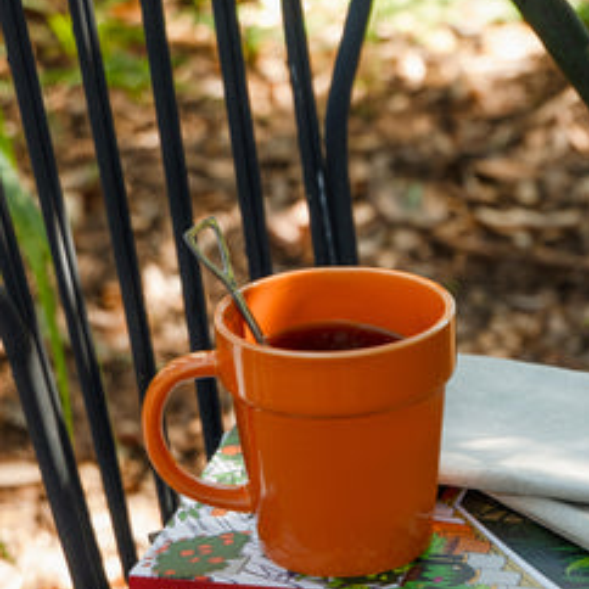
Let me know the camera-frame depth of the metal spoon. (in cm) 107.2 centimeters
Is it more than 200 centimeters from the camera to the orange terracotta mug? no
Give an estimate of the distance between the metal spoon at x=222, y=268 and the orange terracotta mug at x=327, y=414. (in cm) 10.3 centimeters
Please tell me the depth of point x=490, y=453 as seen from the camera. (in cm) 111.8 centimeters
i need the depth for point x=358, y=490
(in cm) 102.8 centimeters
